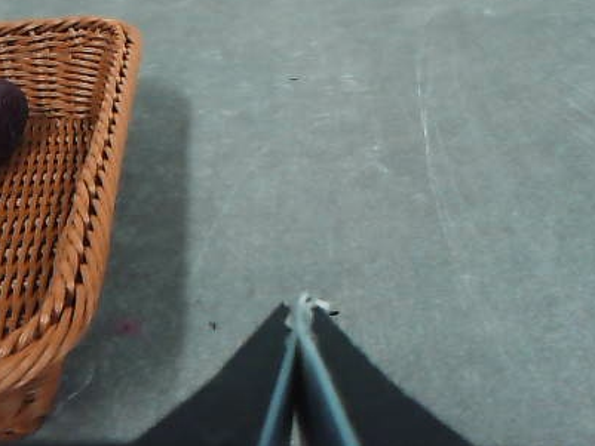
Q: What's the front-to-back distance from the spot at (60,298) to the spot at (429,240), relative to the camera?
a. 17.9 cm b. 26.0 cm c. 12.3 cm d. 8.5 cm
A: c
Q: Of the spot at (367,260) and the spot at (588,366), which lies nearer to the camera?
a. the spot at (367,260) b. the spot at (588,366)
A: b
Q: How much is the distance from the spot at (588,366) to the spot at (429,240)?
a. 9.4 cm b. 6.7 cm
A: a
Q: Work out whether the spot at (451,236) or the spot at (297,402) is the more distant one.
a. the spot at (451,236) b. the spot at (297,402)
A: a
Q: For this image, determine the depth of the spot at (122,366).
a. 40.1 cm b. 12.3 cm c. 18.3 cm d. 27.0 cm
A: d
